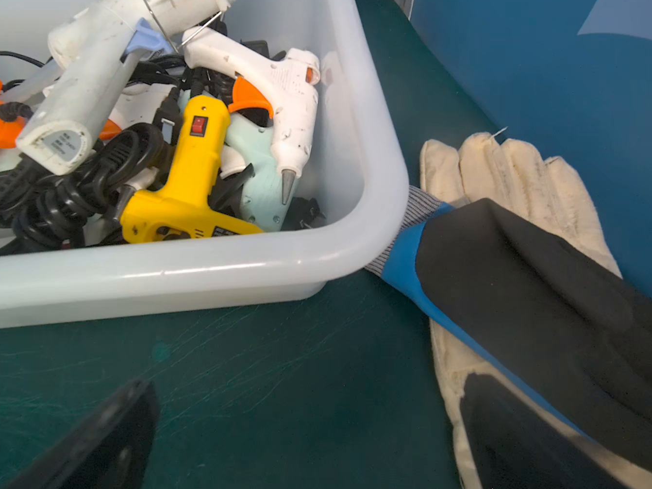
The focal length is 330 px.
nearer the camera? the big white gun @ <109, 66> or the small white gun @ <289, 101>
big white gun
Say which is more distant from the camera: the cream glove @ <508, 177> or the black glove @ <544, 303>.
cream glove
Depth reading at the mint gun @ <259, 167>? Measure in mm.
244
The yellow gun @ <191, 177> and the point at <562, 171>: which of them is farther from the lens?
point at <562, 171>
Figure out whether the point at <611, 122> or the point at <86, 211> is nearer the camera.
point at <86, 211>
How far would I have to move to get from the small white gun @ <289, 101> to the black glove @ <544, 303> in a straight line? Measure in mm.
213
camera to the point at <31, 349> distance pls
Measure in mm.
222
